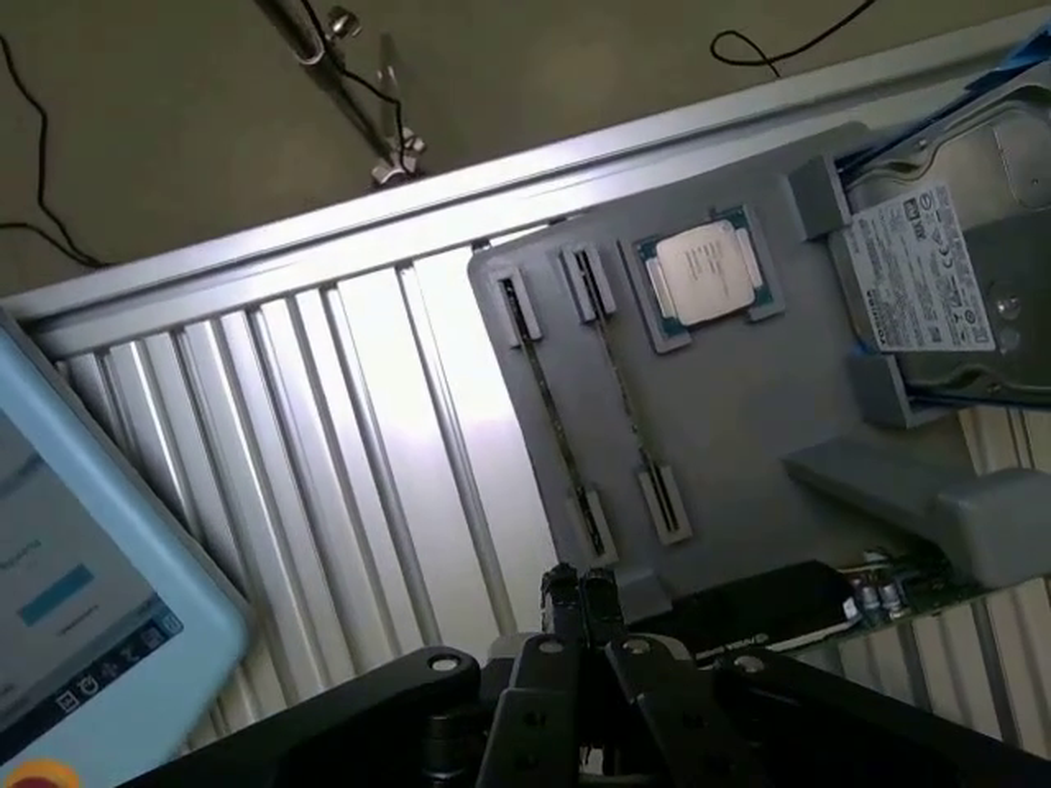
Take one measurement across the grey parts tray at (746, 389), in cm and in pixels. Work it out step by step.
Actual span ≈ 16.7 cm
Edges: (527, 445), (854, 341)
Span in the image = √((854 − 527)² + (445 − 341)²) = 343 px
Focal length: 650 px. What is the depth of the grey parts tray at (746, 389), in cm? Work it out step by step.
Distance = focal length × actual span ÷ span in the image = 650 × 16.7 ÷ 343 = 31.6 cm
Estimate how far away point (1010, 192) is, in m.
0.190
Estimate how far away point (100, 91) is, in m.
1.139
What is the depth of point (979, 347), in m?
0.223
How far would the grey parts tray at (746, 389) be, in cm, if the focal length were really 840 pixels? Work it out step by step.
Distance = focal length × actual span ÷ span in the image = 840 × 16.7 ÷ 343 = 40.9 cm
